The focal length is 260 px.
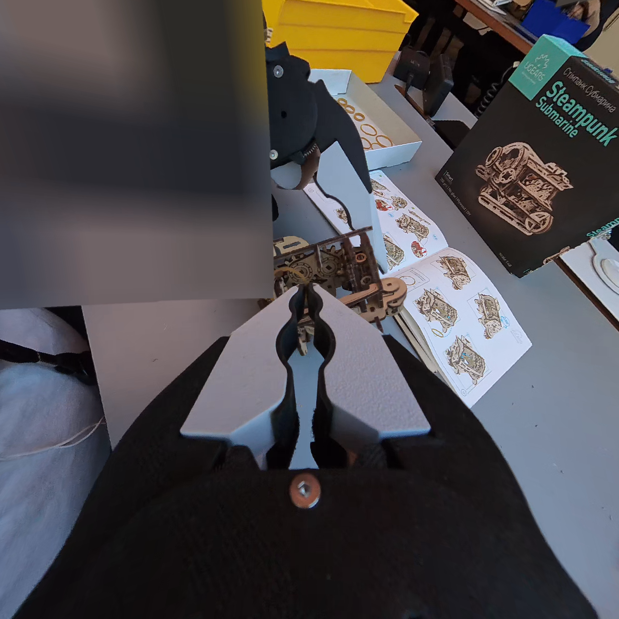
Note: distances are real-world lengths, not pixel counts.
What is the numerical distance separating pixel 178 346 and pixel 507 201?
0.417 meters

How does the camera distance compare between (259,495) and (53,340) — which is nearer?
(259,495)

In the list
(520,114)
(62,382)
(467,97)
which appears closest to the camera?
(62,382)

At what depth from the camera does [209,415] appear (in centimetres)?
6.8

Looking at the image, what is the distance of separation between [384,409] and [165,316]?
0.196 metres

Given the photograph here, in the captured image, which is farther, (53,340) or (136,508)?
(53,340)

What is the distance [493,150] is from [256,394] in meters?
0.427

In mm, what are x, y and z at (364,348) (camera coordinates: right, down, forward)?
(19, 14, 90)

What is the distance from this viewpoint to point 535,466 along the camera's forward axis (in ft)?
0.778

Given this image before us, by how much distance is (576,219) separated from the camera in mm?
283

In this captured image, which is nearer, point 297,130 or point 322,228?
point 297,130

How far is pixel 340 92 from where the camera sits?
1.483 feet

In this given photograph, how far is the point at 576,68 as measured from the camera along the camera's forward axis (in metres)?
0.254

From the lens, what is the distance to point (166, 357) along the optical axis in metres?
0.196

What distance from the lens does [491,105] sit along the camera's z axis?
322mm

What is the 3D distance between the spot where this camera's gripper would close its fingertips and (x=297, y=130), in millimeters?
101

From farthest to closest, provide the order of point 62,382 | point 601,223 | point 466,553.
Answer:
point 601,223, point 62,382, point 466,553

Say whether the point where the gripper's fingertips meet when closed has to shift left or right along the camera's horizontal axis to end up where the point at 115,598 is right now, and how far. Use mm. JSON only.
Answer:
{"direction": "left", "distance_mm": 27}

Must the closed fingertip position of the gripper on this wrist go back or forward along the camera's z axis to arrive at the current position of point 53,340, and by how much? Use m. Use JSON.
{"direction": "forward", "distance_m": 0.054}

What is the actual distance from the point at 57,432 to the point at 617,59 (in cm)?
504.4

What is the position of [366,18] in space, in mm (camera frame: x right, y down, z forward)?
(85, -438, 391)

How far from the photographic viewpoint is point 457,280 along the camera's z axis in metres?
0.302

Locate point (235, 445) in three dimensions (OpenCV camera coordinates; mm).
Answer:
(-18, 33, 63)

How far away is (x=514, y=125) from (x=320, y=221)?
0.837 ft

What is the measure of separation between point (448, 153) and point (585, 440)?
0.462m

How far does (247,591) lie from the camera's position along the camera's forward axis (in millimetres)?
39

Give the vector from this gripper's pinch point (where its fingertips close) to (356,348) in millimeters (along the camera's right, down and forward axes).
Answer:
(18, 27, -63)
